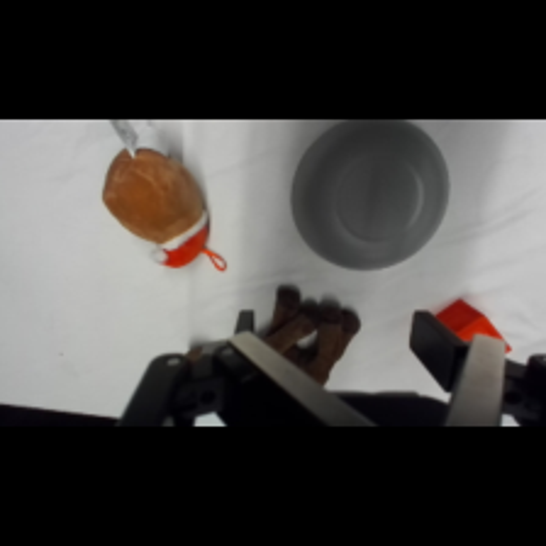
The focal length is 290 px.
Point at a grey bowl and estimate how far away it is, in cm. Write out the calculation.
Pixel: (366, 193)
Edges: (293, 195), (447, 195)
Size in pixels = 447 - 293 = 154 px
Actual size ~ 16.0 cm
Depth = focal length * actual size / size in pixels = 290 * 16.0 / 154 = 30.1 cm
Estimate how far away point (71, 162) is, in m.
0.363
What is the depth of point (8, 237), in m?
0.395
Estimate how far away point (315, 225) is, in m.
0.317
